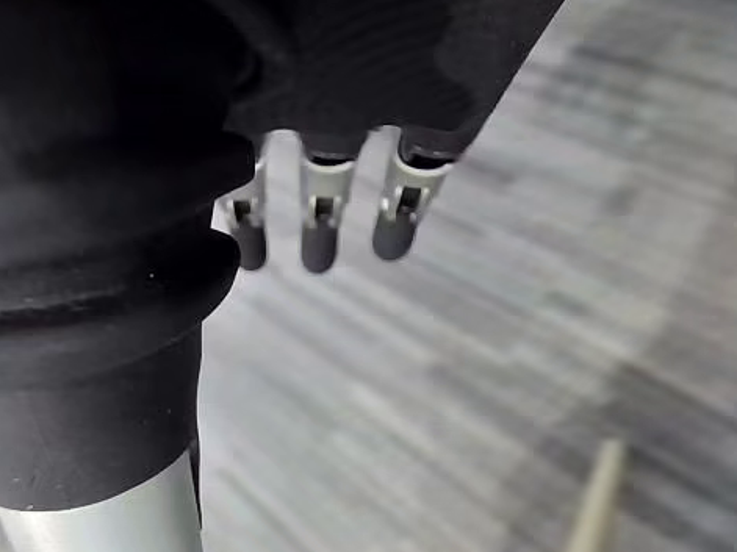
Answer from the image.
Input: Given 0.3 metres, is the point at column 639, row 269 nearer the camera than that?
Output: Nope
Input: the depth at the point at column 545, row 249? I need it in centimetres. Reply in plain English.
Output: The estimated depth of the point at column 545, row 249 from the camera is 62.2 centimetres.
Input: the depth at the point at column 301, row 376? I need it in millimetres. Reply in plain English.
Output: Along the camera's viewing axis, the point at column 301, row 376 is 923 millimetres out.
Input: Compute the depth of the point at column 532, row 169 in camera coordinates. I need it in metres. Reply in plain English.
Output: Seen from the camera, the point at column 532, row 169 lies at a depth of 0.617 metres.
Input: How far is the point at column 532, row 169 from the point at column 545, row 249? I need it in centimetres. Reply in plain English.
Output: The estimated distance from the point at column 545, row 249 to the point at column 532, row 169 is 9.9 centimetres.
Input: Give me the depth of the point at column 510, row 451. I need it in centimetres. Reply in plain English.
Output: Looking through the camera, the point at column 510, row 451 is about 68.7 centimetres away.
